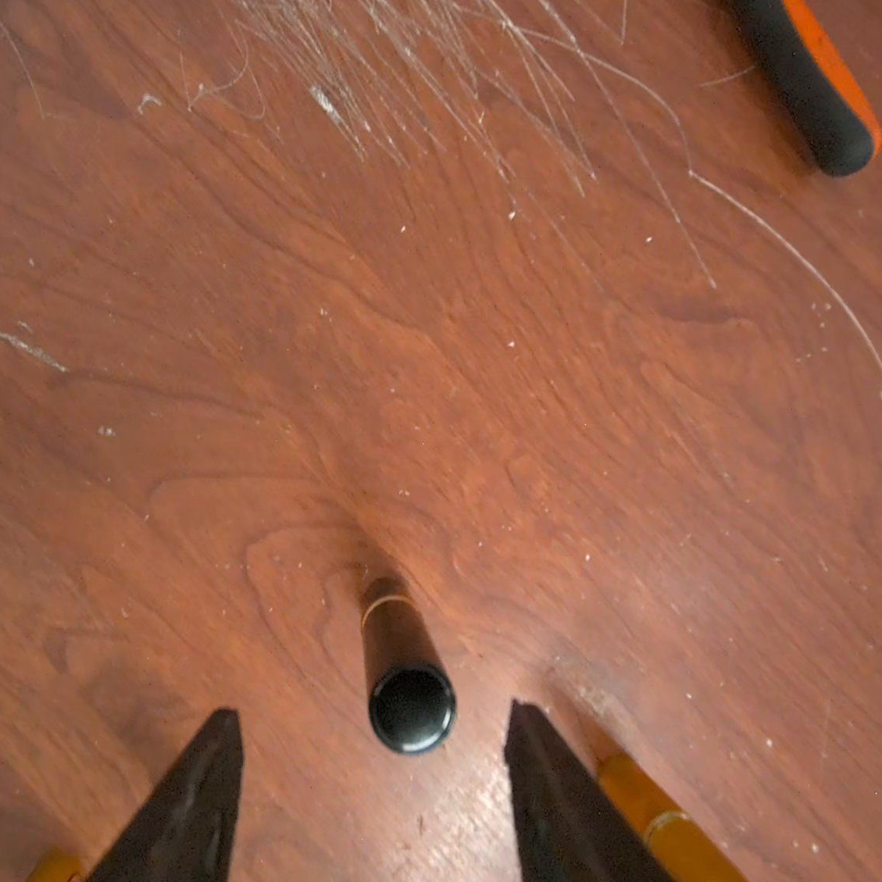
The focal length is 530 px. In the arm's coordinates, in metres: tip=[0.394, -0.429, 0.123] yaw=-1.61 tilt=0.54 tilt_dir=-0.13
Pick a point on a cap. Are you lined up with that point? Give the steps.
Cap: at (410, 713)
Spot straight below the gripper: (375, 668)
Error right in the picture ≈ 0.007 m
Error up in the picture ≈ -0.010 m
Picture right, in the arm's axes = (cos(yaw), sin(yaw)) = (cos(-1.61), sin(-1.61)) = (-0.039, -0.999)
Picture up, in the arm's axes = (-sin(yaw), cos(yaw)) = (0.999, -0.039)
Move = error right * picture right + error up * picture up = 0.007 * (-0.039, -0.999) + (-0.010) * (0.999, -0.039) = (-0.010, -0.007) m
Goal = tip + move = (0.394, -0.429) + (-0.010, -0.007) = (0.384, -0.436) m
Length of the move = sqrt((-0.010)^2 + (-0.007)^2) = 0.012 m
Lined up (within 0.02 m)? 0.012 < 0.02, so yes
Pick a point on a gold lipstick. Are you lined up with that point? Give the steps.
Gold lipstick: at (658, 812)
Spot straight below the gripper: (375, 668)
Error right in the picture ≈ 0.095 m
Error up in the picture ≈ -0.062 m
Picture right, in the arm's axes = (cos(yaw), sin(yaw)) = (cos(-1.61), sin(-1.61)) = (-0.039, -0.999)
Picture up, in the arm's axes = (-sin(yaw), cos(yaw)) = (0.999, -0.039)
Move = error right * picture right + error up * picture up = 0.095 * (-0.039, -0.999) + (-0.062) * (0.999, -0.039) = (-0.066, -0.092) m
Goal = tip + move = (0.394, -0.429) + (-0.066, -0.092) = (0.328, -0.521) m
Length of the move = sqrt((-0.066)^2 + (-0.092)^2) = 0.113 m
Lined up (within 0.02 m)? 0.113 >= 0.02, so no
